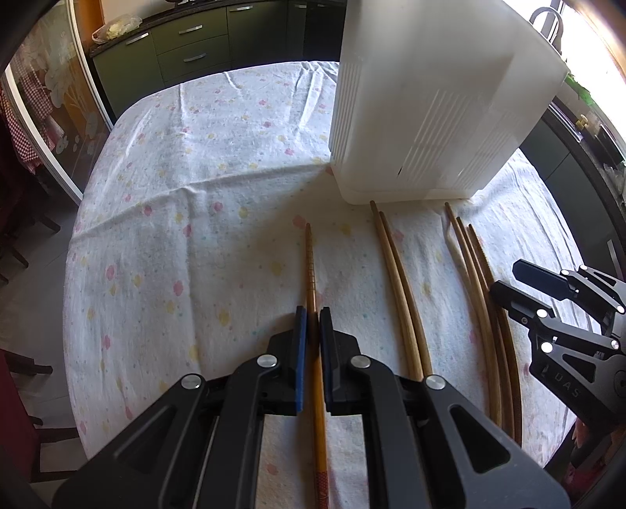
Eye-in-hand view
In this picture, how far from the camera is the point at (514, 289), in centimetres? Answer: 11.9 centimetres
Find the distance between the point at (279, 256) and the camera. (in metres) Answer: 0.144 metres
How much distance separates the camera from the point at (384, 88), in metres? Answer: 0.081 metres
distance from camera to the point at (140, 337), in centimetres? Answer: 11.4 centimetres
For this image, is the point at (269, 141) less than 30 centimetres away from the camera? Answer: yes
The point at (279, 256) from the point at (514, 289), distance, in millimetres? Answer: 161 millimetres
